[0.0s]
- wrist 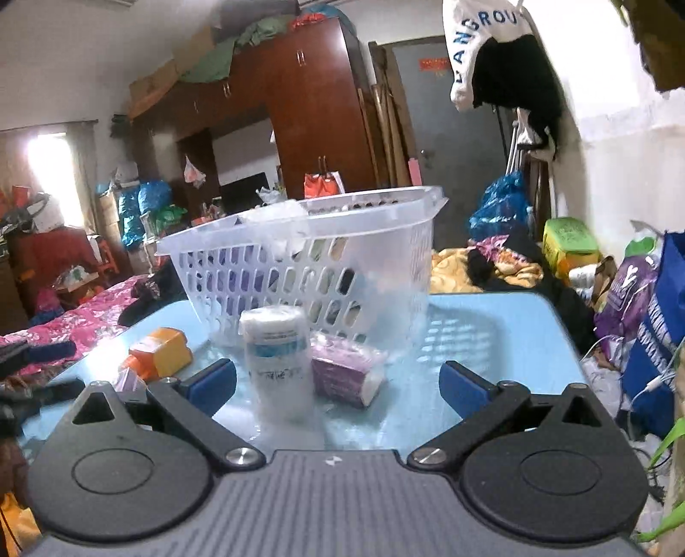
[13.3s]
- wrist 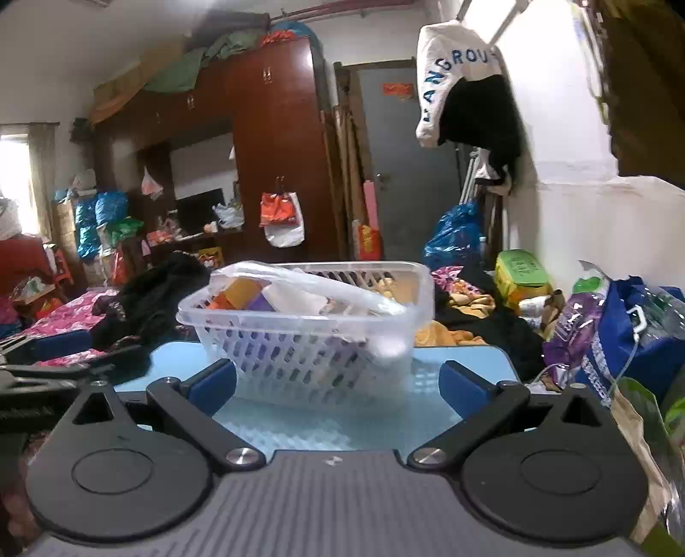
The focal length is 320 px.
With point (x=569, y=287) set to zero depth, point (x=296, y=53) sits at 122 centimetres.
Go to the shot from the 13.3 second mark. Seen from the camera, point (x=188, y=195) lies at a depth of 315 centimetres.
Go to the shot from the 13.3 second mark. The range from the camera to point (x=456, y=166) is 252 centimetres.
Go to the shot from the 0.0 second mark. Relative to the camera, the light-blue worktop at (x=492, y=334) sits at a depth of 27 centimetres.
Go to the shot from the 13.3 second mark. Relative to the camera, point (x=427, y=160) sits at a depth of 254 centimetres.
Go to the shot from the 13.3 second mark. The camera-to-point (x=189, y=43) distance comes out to 219 centimetres.
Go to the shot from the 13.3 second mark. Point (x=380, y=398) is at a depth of 32 centimetres.
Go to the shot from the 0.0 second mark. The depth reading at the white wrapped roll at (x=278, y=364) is 18 centimetres.
